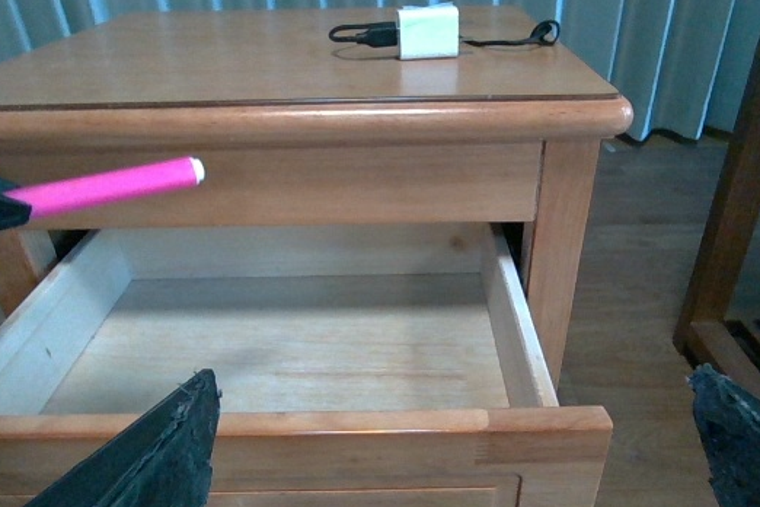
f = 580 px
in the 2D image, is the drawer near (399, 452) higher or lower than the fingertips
lower
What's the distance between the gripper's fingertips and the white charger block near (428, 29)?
397 millimeters
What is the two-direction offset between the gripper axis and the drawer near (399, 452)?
8 millimeters to the left, 141 millimeters down
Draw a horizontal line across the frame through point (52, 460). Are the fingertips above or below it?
above
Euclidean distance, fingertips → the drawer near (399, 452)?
178 millimeters
